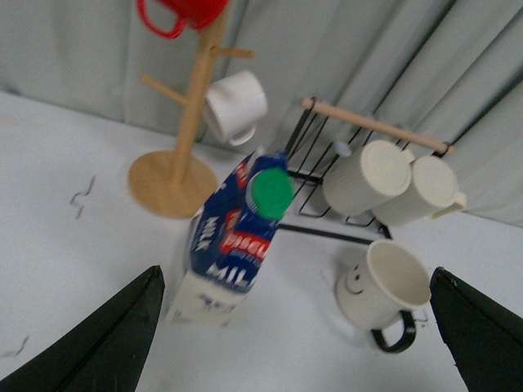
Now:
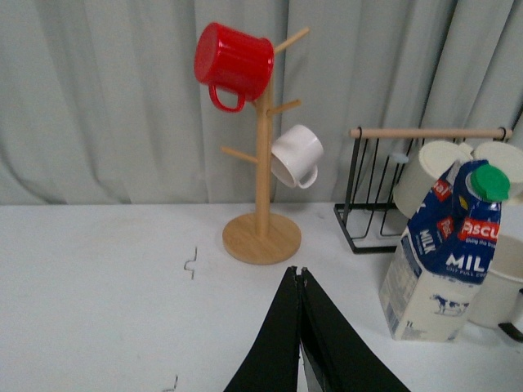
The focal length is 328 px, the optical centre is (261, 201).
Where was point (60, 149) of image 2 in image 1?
out of view
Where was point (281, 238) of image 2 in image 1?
[195, 192]
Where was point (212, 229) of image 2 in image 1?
[119, 159]
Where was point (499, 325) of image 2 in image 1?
[371, 330]
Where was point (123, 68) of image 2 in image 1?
out of view
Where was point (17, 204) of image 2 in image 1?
out of view
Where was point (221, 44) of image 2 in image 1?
out of view
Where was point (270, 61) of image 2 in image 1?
out of view
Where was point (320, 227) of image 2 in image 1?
hidden
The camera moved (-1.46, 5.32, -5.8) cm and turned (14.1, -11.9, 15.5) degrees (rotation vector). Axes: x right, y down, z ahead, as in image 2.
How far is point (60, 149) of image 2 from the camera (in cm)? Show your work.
In image 1: out of view, so can't triangulate
Depth ≈ 52.3 cm
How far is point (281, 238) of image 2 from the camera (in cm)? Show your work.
In image 1: (195, 192)
Lens distortion: small
With the camera's turn undone = (195, 192) rotated by (-14.1, 11.9, -15.5) degrees = (274, 282)
Disparity in y = 282 - 238 = 44 px
Pixels from centre = 282 - 201 = 81 px
Depth = (focal length × move down - pixels from centre × move ahead) / disparity = (328 × 5.32 - 81 × (-5.8)) / 44 = (1744.96 - (-469.8)) / 44 = 2214.76 / 44 = 50.3 cm
